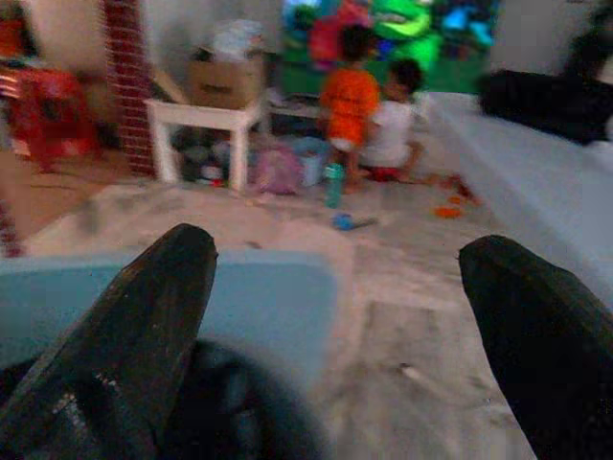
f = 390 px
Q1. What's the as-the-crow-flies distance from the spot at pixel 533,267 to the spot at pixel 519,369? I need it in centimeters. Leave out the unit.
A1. 2

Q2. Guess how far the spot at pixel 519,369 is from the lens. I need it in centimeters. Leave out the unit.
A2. 8

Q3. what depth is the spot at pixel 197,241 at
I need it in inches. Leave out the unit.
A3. 4

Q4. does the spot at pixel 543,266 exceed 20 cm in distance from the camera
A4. no

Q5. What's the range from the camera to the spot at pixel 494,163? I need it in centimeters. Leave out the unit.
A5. 42

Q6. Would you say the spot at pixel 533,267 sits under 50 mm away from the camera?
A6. no

